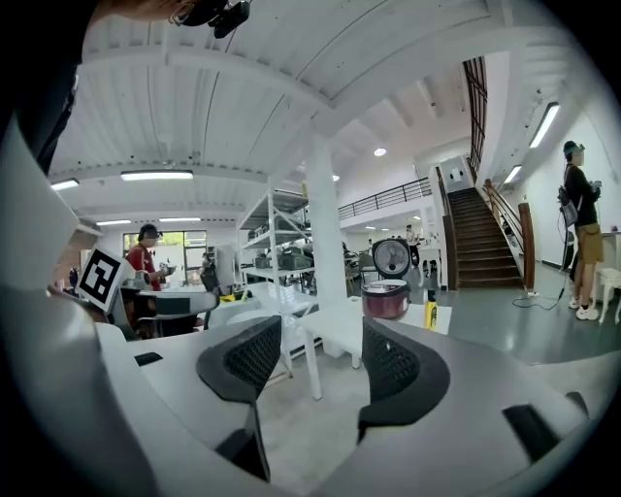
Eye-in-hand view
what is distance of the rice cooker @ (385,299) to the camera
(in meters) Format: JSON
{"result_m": 0.650}
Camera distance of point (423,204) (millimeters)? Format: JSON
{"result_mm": 4891}
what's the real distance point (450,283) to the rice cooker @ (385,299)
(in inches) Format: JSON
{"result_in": 91.7}
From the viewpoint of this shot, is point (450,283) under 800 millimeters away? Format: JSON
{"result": false}
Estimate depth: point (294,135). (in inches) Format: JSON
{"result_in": 70.9}
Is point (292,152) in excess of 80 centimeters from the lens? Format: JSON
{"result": true}
